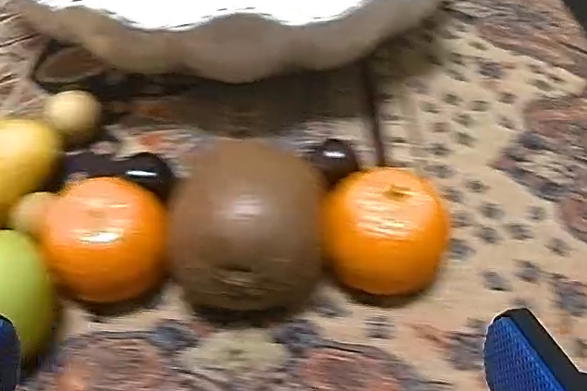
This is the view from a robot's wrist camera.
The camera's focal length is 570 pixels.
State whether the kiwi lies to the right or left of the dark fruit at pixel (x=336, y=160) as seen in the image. left
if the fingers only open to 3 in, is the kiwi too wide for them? no
